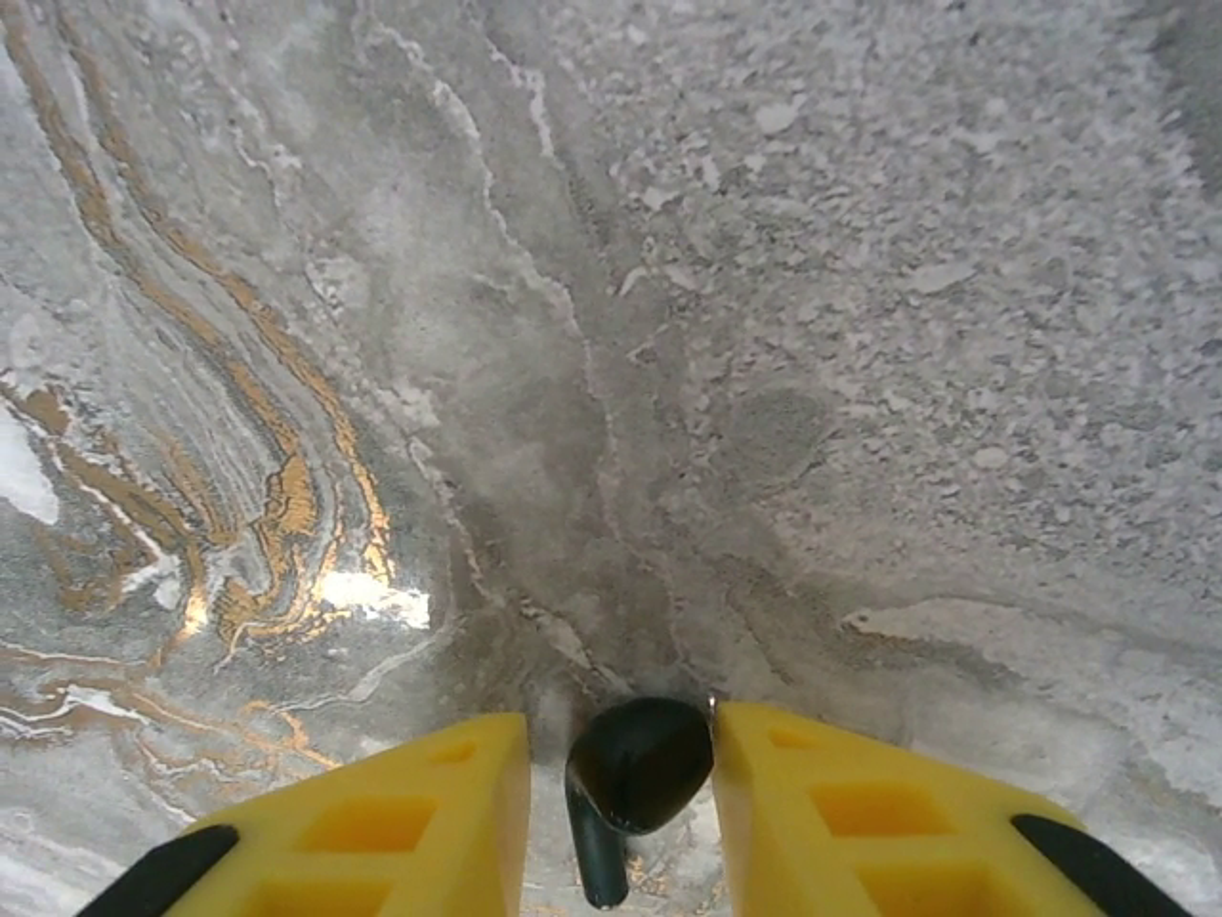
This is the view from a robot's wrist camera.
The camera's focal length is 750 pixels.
In this picture, how far from the camera is the earbud at (640, 763)? [metres]
About 0.085 m.
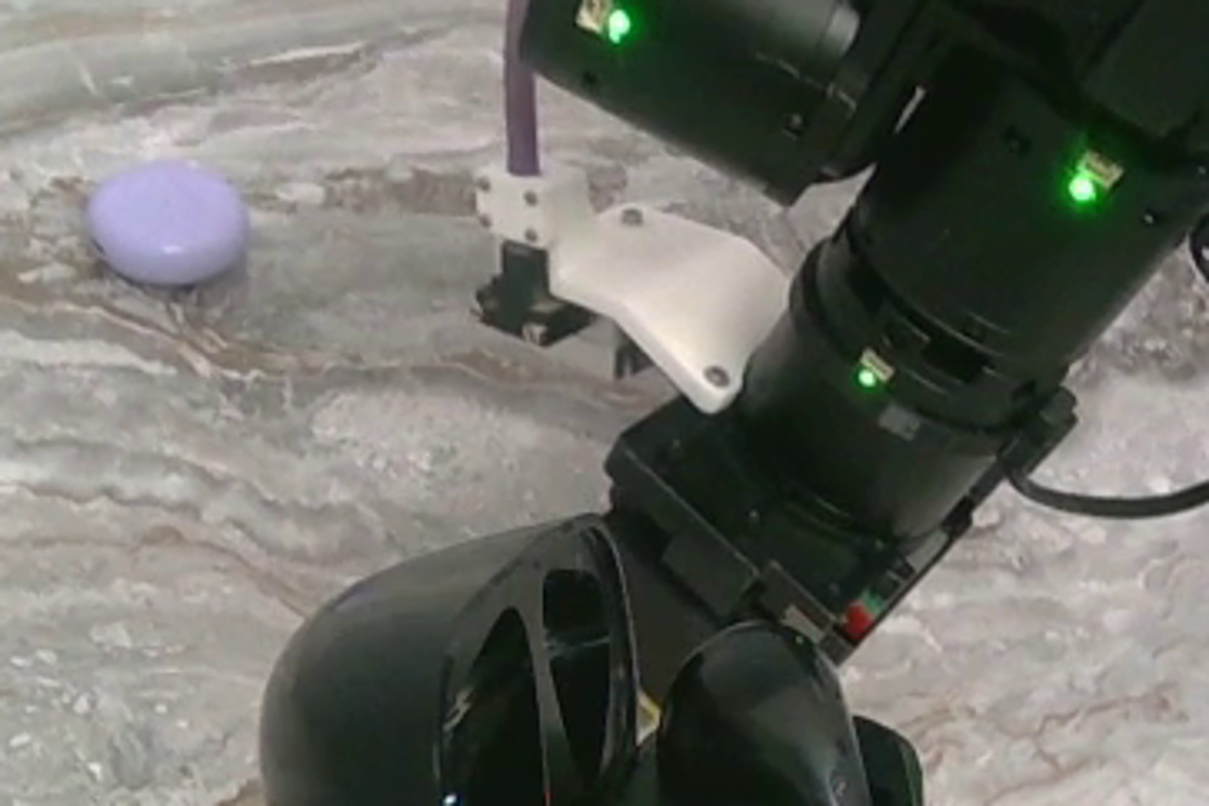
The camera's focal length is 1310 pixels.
In this picture, how far from the camera is the pale lilac disc at (171, 224)? [metres]
About 0.416 m.
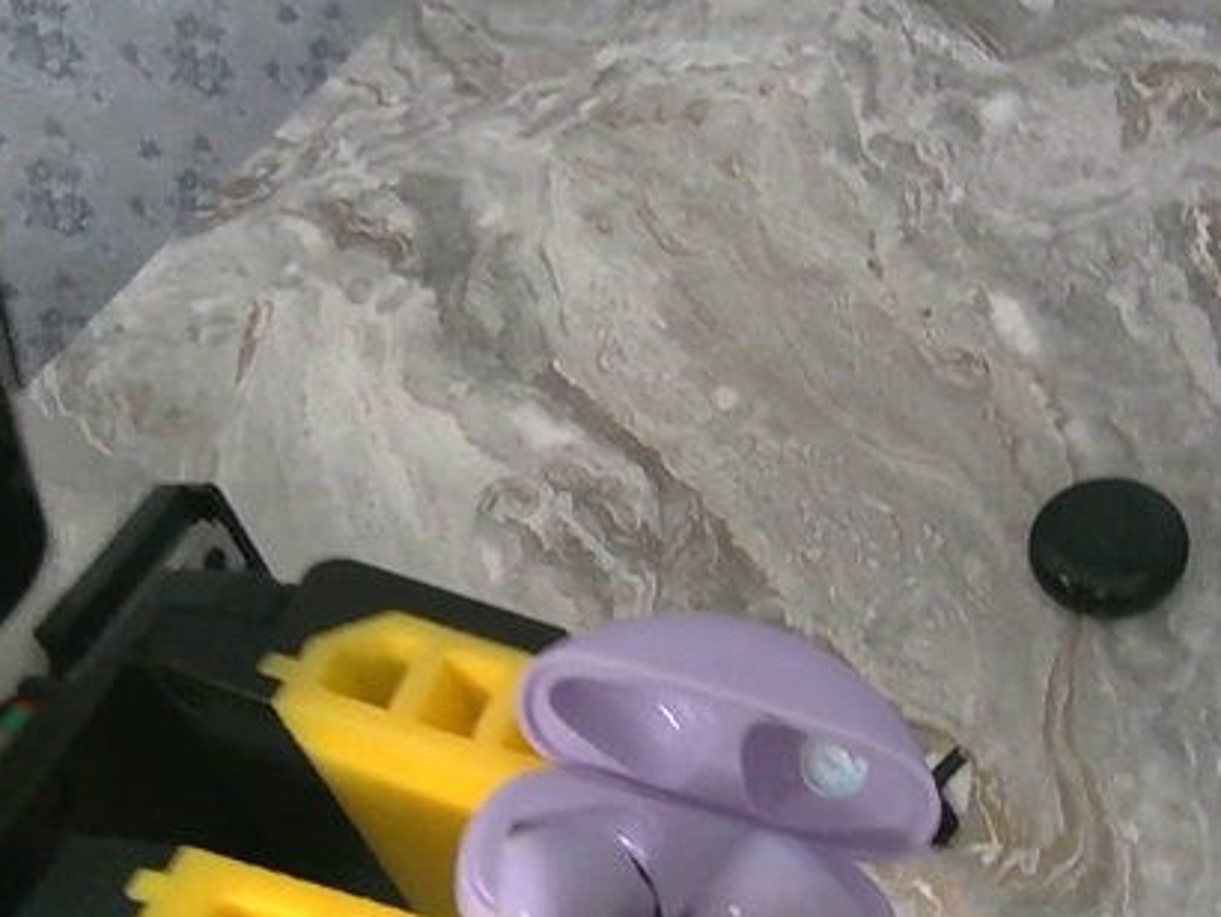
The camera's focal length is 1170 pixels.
In this picture, how far from the camera is the small round black disc at (1112, 546)? [metres]
About 0.373 m.
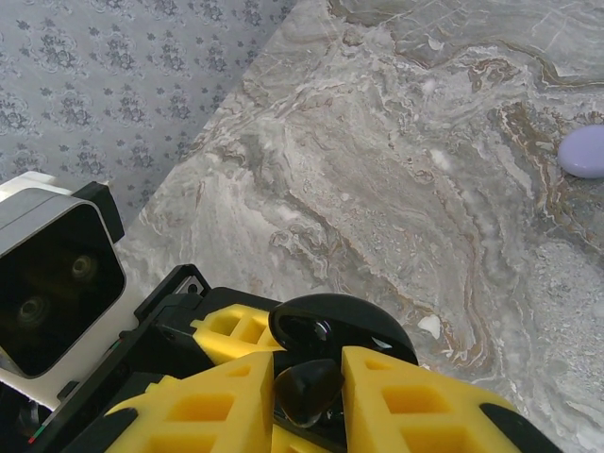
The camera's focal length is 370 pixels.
In this picture, how far from the camera is the earbud at (304, 394)? [metres]
About 0.080 m.
